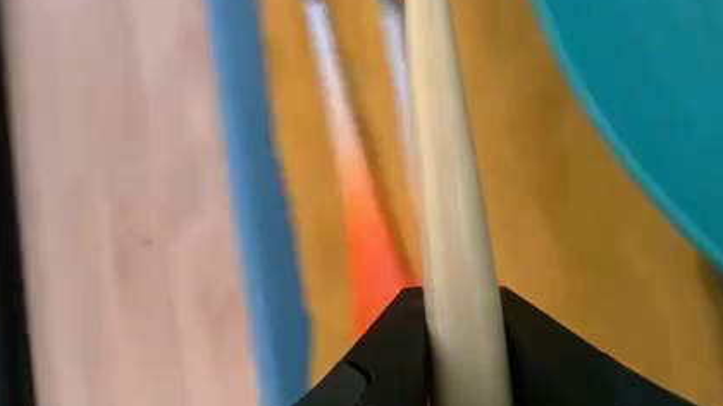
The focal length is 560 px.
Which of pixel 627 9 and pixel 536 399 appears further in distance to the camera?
pixel 627 9

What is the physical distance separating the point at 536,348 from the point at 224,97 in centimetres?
14.7

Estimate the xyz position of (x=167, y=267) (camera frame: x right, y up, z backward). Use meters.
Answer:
(-0.085, -0.029, -0.251)

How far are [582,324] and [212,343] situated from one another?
0.155 metres

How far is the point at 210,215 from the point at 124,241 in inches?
2.80

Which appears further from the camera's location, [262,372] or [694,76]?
[262,372]

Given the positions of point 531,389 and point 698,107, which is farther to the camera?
point 698,107

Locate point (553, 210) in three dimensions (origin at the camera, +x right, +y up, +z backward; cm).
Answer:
(4.5, -0.2, -12.8)

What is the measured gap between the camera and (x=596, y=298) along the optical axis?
0.395 feet

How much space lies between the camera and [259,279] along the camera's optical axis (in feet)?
0.587

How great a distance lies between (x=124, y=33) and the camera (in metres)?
0.283

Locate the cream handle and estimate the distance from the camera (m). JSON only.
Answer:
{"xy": [444, 272], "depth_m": 0.081}

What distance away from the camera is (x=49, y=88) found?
0.342 meters

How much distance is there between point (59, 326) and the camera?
323 mm

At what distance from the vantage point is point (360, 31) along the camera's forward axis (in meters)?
0.168

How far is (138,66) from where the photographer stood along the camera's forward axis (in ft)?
0.898

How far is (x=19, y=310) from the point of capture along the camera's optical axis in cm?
35.2

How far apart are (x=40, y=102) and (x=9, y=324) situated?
0.135 meters
